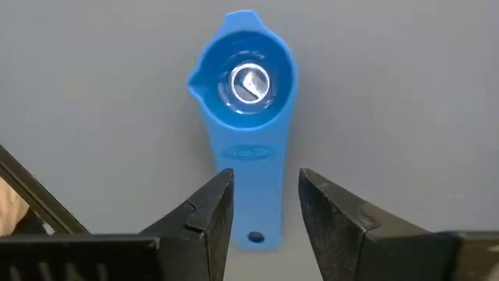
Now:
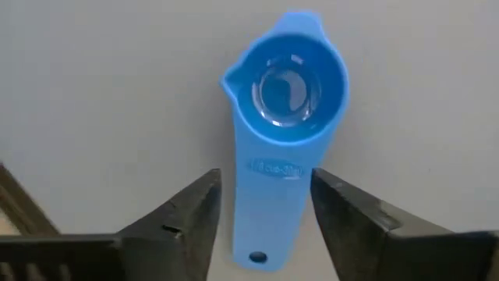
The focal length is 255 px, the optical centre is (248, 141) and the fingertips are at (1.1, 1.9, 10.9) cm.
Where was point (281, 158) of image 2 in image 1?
[251, 143]
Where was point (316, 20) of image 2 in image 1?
[255, 15]
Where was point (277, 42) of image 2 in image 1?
[228, 41]
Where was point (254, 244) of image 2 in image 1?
[250, 225]
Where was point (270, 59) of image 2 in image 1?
[226, 58]
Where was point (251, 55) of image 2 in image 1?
[206, 59]
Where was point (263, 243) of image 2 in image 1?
[257, 223]
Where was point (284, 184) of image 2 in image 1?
[259, 165]
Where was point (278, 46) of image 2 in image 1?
[230, 45]
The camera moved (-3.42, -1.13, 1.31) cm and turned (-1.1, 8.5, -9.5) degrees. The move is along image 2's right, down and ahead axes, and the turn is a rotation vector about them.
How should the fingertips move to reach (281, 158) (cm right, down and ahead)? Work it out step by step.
In image 1: (251, 143)
Lens distortion: small
Without the rotation = (251, 143) rotated by (1.1, -8.5, 9.5) degrees = (213, 135)
Parallax in x = 213 - 281 = -68 px
Pixels from centre = 213 - 248 = -35 px
Depth = (focal length × move right - pixels from centre × move ahead) / parallax = (255 × (-3.42) - (-35) × 1.31) / (-68) = (-872.1 - (-45.85)) / (-68) = -826.25 / (-68) = 12.2 cm
Right of the camera = (x - centre x) × depth / focal length = (281 - 248) × 12.2 / 255 = 1.6 cm
Down from the camera = (y - centre y) × depth / focal length = (158 - 141) × 12.2 / 255 = 0.8 cm
From the fingertips = (right, down, depth) - fingertips = (1.6, 0.8, 12.2) - (1.1, 1.9, 10.9) = (0.5, -1.1, 1.3) cm
Is that point where the fingertips would close? maybe
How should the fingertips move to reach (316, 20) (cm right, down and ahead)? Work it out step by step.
In image 1: (255, 15)
Lens distortion: small
Without the rotation = (255, 15) rotated by (1.1, -8.5, 9.5) degrees = (239, 9)
Parallax in x = 239 - 316 = -77 px
Pixels from centre = 239 - 248 = -9 px
Depth = (focal length × move right - pixels from centre × move ahead) / parallax = (255 × (-3.42) - (-9) × 1.31) / (-77) = (-872.1 - (-11.79)) / (-77) = -860.31 / (-77) = 11.2 cm
Right of the camera = (x - centre x) × depth / focal length = (316 - 248) × 11.2 / 255 = 3.0 cm
Down from the camera = (y - centre y) × depth / focal length = (20 - 141) × 11.2 / 255 = -5.3 cm
From the fingertips = (right, down, depth) - fingertips = (3.0, -5.3, 11.2) - (1.1, 1.9, 10.9) = (1.9, -7.2, 0.3) cm
Is that point where the fingertips would close? no
